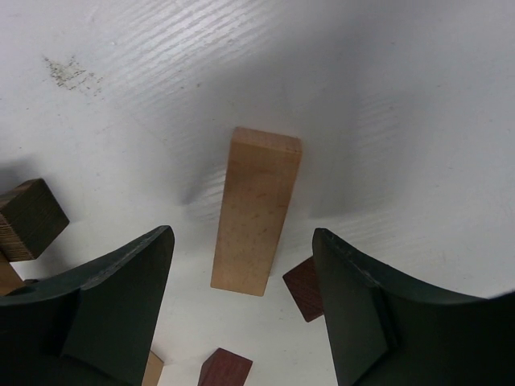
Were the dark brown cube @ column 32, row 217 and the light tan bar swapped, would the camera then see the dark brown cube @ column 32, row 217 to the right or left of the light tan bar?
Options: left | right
right
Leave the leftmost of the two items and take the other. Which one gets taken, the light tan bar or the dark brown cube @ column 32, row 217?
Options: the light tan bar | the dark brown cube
the light tan bar
